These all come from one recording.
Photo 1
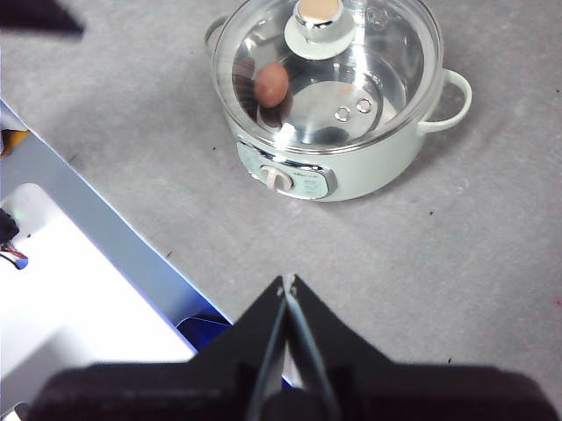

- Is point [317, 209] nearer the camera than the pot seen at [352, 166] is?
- No
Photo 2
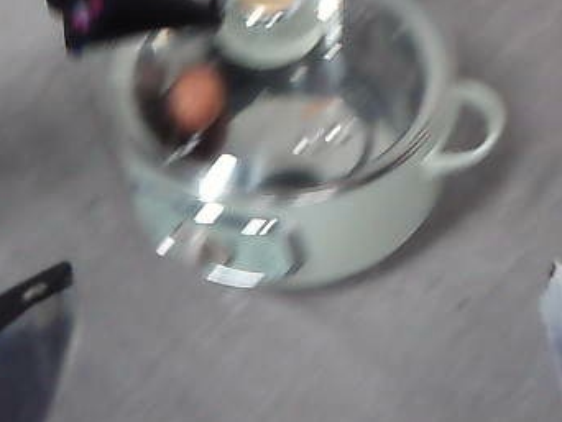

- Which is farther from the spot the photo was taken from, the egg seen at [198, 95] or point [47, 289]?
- The egg seen at [198, 95]
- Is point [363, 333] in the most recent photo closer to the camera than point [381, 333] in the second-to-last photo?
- No
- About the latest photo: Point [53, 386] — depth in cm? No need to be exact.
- 12 cm
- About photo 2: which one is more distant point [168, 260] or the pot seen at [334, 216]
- Point [168, 260]
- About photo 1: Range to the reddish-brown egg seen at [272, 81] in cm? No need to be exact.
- 47 cm
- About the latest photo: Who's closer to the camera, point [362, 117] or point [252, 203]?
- Point [252, 203]
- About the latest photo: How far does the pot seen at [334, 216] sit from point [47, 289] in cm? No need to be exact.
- 34 cm
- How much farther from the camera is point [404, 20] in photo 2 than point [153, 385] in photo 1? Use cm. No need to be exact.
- 45 cm
